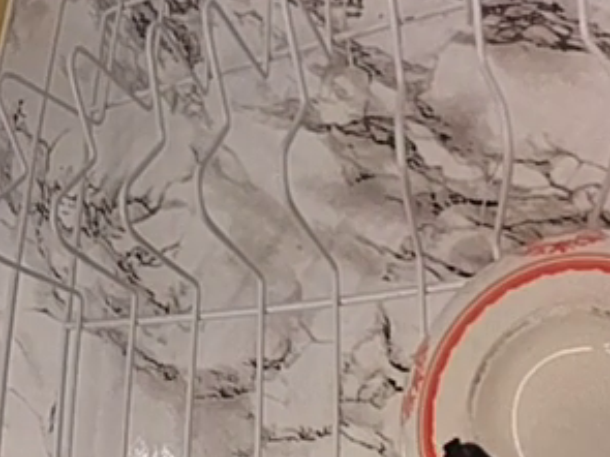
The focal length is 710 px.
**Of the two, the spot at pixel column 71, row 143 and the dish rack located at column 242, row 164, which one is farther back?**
the spot at pixel column 71, row 143

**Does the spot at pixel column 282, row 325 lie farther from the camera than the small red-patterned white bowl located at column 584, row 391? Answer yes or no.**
yes

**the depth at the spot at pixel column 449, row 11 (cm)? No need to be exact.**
29 cm

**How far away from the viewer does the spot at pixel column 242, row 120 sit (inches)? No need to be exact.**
13 in

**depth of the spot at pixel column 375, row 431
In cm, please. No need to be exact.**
26 cm

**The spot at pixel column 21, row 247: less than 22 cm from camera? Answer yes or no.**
no

